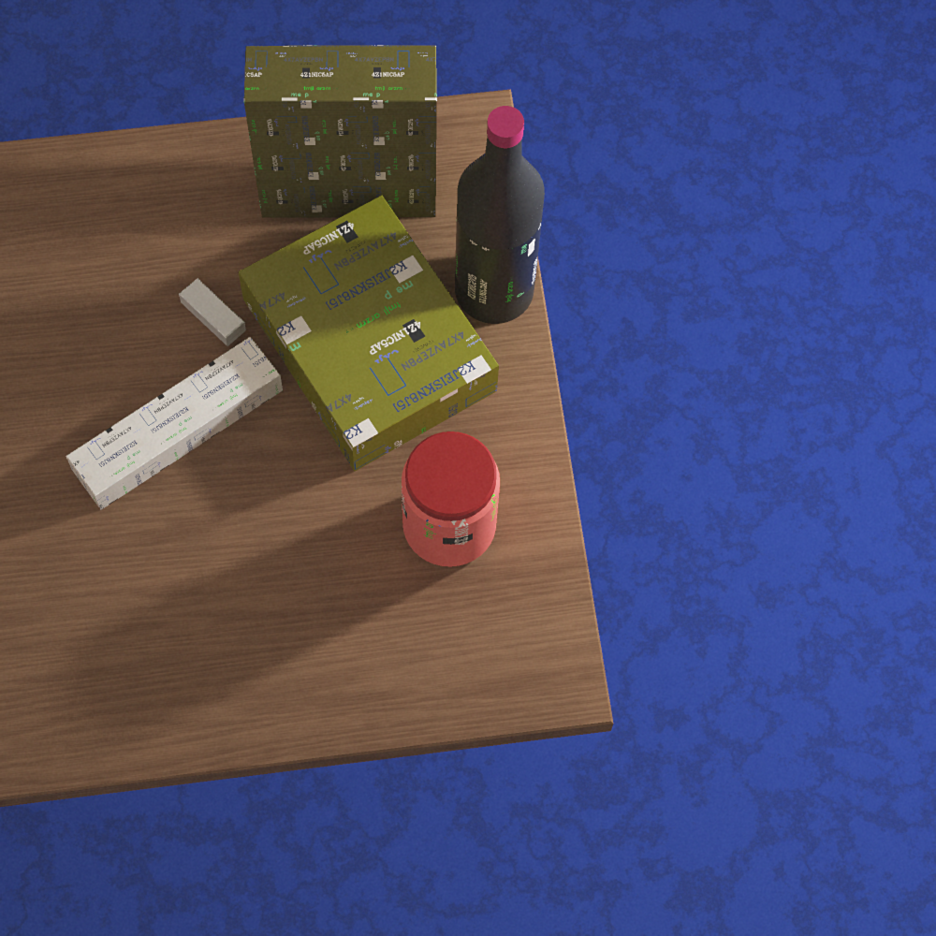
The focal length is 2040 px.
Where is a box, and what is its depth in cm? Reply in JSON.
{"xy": [342, 128], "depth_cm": 181.7}
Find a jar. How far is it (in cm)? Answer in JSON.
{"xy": [449, 499], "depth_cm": 172.7}
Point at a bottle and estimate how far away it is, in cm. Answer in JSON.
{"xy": [498, 225], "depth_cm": 175.4}
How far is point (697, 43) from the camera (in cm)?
305.4
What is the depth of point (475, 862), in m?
2.593
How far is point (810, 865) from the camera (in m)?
2.600
